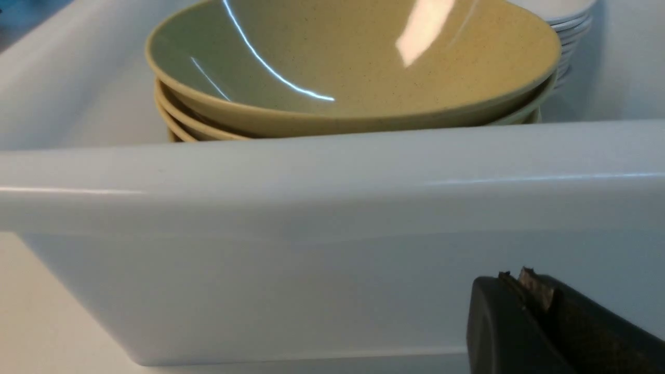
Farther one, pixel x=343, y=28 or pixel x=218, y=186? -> I'd go with pixel x=343, y=28.
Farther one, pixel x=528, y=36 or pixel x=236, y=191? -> I'd go with pixel x=528, y=36.
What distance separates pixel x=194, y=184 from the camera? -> Around 132 millimetres.
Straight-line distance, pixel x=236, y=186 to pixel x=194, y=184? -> About 12 millimetres, straight-line.
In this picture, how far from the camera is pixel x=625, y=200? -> That's 129 millimetres.
